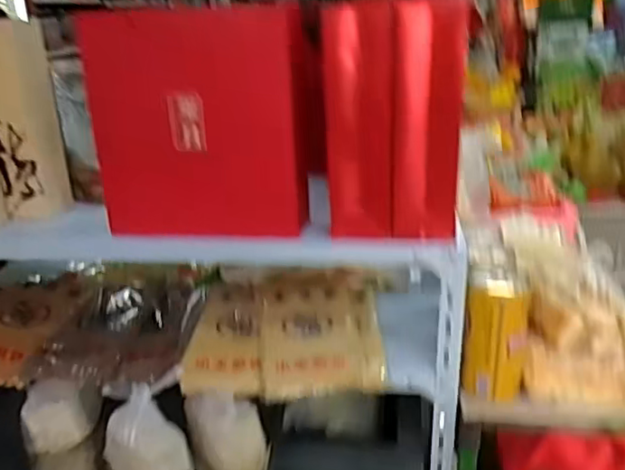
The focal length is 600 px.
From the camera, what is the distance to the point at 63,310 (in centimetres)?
108.5

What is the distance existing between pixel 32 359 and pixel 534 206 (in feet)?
3.399

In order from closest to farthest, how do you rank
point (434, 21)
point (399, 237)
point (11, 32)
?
1. point (434, 21)
2. point (399, 237)
3. point (11, 32)

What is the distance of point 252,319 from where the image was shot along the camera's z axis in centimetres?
101.4

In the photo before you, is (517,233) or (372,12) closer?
(372,12)

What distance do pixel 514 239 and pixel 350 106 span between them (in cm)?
58.6

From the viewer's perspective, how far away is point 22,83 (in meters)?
0.960

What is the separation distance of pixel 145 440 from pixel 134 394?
0.068 meters

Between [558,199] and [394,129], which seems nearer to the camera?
[394,129]

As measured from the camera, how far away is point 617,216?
8.119 ft

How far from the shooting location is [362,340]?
94.0 centimetres

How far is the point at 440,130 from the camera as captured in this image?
2.554 feet

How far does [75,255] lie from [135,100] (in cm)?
37.6

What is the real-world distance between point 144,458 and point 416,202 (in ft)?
1.751

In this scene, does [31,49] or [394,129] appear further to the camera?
[31,49]

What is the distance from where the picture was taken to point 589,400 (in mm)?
836

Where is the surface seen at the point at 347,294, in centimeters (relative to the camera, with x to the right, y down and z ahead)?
(6.2, 10.5, 107.2)

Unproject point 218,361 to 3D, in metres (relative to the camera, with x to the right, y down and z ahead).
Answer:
(-0.144, 0.193, 0.919)

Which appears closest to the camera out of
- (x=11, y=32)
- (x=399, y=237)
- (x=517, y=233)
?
(x=399, y=237)

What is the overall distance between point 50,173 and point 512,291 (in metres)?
0.759

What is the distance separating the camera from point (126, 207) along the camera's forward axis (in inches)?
35.78

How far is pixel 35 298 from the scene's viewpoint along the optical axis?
111.1 centimetres

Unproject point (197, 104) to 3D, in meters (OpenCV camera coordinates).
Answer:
(-0.158, -0.179, 0.823)
